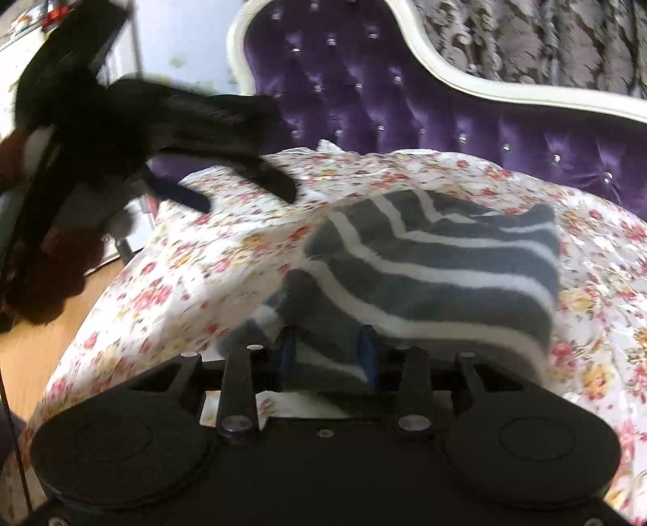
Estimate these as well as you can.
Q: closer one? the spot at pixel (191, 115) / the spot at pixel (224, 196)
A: Looks like the spot at pixel (191, 115).
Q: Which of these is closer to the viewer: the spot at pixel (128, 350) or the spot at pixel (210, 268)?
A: Closer: the spot at pixel (128, 350)
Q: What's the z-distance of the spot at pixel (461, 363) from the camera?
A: Its depth is about 3.2 inches.
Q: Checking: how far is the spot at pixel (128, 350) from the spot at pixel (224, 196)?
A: Best guess: 11.7 inches.
